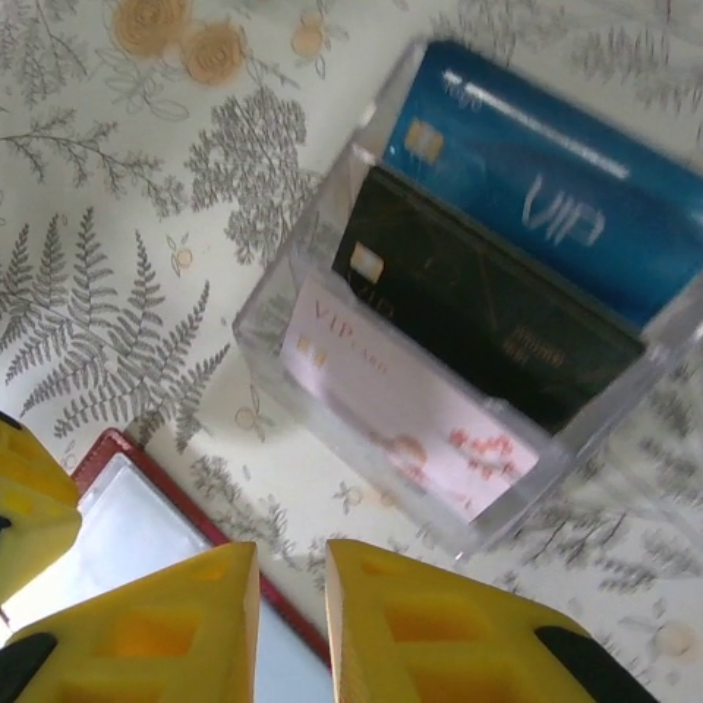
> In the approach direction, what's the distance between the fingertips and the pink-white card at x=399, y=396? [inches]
Still 3.3 in.
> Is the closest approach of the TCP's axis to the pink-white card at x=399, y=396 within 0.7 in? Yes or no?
no
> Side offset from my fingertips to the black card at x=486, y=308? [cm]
Roughly 5.5 cm to the right for the black card at x=486, y=308.
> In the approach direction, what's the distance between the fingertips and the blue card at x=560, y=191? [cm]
7.9 cm more.
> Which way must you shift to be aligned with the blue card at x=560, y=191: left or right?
From what I can see, right.
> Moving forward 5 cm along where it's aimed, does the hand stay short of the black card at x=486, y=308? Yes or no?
yes
